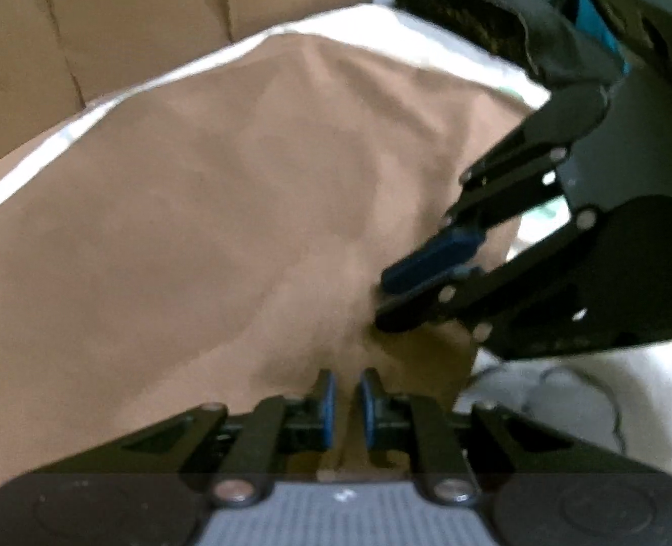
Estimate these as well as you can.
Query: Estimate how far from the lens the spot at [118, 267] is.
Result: I'd say 0.183 m.
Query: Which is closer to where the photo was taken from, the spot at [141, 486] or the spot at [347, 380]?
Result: The nearer one is the spot at [141, 486].
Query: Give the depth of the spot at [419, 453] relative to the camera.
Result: It's 0.070 m away.
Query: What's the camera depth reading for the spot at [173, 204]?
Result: It's roughly 0.210 m from the lens.
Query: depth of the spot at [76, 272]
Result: Approximately 0.180 m.
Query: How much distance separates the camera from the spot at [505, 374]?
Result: Maybe 0.164 m.
